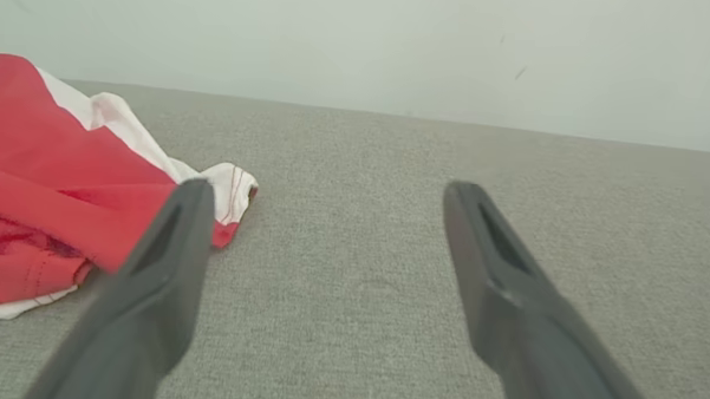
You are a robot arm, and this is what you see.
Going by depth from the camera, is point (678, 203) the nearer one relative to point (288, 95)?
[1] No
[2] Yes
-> [2]
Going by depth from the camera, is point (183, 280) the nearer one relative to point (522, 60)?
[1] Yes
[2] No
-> [1]
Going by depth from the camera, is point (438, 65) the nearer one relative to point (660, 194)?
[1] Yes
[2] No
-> [2]
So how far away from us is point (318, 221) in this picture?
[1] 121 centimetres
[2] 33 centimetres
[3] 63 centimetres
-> [2]
